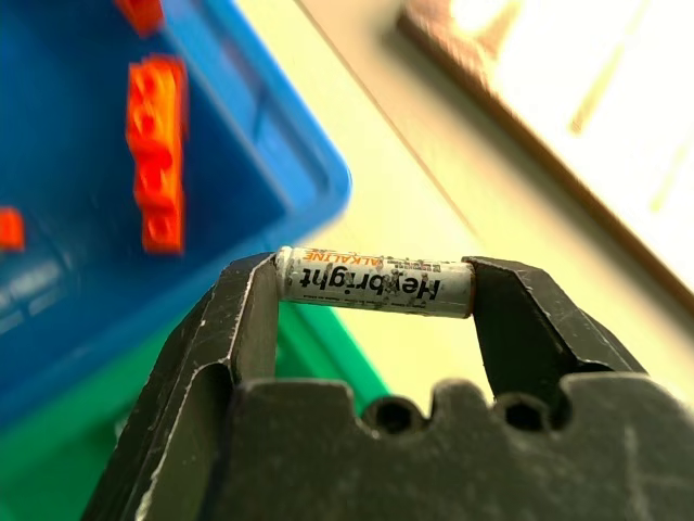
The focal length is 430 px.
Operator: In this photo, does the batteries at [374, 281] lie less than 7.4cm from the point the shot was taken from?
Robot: No
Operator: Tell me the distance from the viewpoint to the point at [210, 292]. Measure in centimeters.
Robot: About 7.7cm
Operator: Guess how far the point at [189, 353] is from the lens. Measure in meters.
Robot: About 0.063m
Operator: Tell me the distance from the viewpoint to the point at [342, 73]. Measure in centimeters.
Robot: About 24.3cm
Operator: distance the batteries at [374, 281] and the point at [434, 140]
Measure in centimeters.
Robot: About 16.8cm
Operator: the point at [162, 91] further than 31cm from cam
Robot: No
